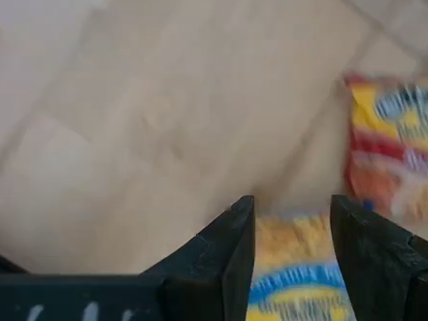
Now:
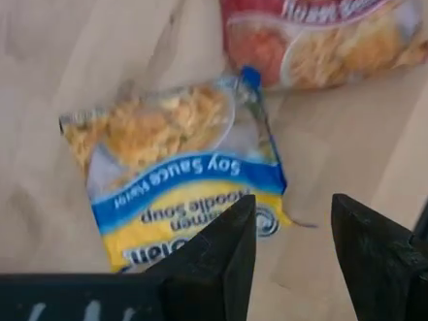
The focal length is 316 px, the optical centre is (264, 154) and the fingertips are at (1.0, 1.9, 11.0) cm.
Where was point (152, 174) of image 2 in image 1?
[275, 274]
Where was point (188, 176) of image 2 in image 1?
[304, 281]
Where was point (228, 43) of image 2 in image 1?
[350, 171]
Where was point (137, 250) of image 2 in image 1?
out of view
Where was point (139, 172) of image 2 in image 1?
[266, 271]
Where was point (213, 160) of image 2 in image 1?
[325, 270]
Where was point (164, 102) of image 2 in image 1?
[297, 220]
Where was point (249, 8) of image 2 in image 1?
[376, 152]
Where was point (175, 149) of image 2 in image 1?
[297, 258]
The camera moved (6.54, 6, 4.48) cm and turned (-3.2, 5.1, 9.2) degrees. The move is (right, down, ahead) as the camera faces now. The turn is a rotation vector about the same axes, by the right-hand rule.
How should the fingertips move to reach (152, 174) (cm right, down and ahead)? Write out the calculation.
Match in image 1: (275, 274)
Lens distortion: small
Without the rotation = (275, 274) rotated by (3.2, -5.1, -9.2) degrees = (264, 253)
Disparity in x = 264 − 152 = 112 px
Pixels from centre = 264 − 264 = 0 px
Depth = (focal length × move right − pixels from centre × move ahead) / disparity = (316 × 6.54 − 0 × 4.48) / 112 = (2066.64 − 0) / 112 = 2066.64 / 112 = 18.5 cm
Right of the camera = (x − centre x) × depth / focal length = (152 − 264) × 18.5 / 316 = -6.6 cm
Down from the camera = (y − centre y) × depth / focal length = (174 − 154) × 18.5 / 316 = 1.2 cm
Offset = (right, down, depth) − fingertips = (-6.6, 1.2, 18.5) − (1.0, 1.9, 11.0) = (-7.6, -0.7, 7.5) cm
Between the fingers? no
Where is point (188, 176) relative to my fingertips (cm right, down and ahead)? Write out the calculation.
Match in image 1: (304, 281)
Lens distortion: small
Without the rotation = (304, 281) rotated by (3.2, -5.1, -9.2) degrees = (293, 254)
Disparity in x = 293 − 188 = 105 px
Pixels from centre = 293 − 264 = 29 px
Depth = (focal length × move right − pixels from centre × move ahead) / disparity = (316 × 6.54 − 29 × 4.48) / 105 = (2066.64 − 129.92) / 105 = 1936.72 / 105 = 18.4 cm
Right of the camera = (x − centre x) × depth / focal length = (188 − 264) × 18.4 / 316 = -4.4 cm
Down from the camera = (y − centre y) × depth / focal length = (176 − 154) × 18.4 / 316 = 1.3 cm
Offset = (right, down, depth) − fingertips = (-4.4, 1.3, 18.4) − (1.0, 1.9, 11.0) = (-5.4, -0.6, 7.4) cm
Between the fingers? no
